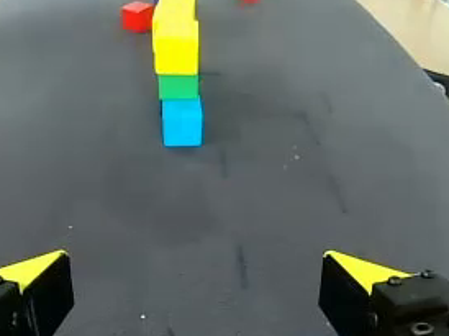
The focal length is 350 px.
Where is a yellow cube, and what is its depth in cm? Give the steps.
Location: (177, 36)
Edge pixels: (176, 22), (176, 74)
Size in pixels = 74 - 22 = 52 px
True size ≈ 3.7 cm
Distance = focal length * true size / size in pixels = 350 * 3.7 / 52 = 24.9 cm
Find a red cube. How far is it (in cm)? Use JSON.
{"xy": [138, 15], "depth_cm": 41.0}
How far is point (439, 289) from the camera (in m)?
0.065
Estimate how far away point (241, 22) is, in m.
0.454
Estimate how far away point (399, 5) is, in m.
2.879
